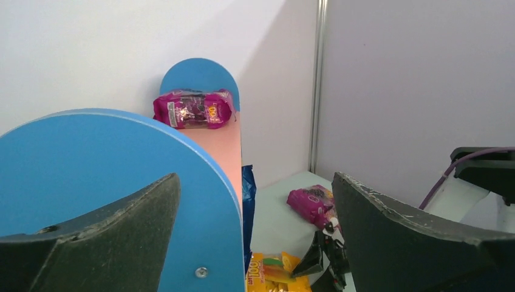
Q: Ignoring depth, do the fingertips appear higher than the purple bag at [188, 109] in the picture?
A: No.
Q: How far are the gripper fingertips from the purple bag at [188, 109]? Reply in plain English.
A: About 42 cm from the purple bag at [188, 109].
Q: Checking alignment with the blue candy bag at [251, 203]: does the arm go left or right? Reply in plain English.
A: left
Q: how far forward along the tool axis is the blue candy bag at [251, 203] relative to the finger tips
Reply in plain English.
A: Around 12 cm to go.
